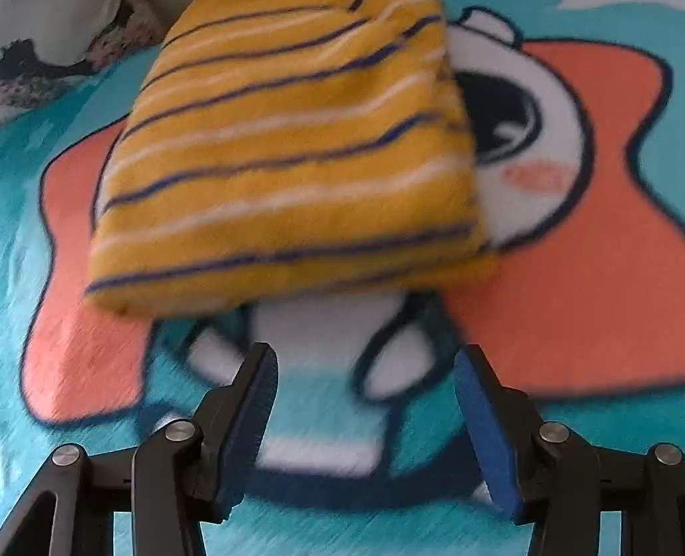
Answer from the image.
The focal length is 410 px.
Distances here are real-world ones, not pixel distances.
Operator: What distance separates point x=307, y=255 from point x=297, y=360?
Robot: I get 5.9 cm.
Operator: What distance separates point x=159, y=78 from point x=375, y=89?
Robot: I get 14.1 cm.
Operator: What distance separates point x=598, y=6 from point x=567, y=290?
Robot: I get 25.6 cm.
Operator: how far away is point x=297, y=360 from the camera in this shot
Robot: Roughly 18.4 cm from the viewpoint.
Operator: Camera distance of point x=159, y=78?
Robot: 20.4 cm.
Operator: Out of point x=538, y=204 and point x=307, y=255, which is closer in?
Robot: Point x=307, y=255.
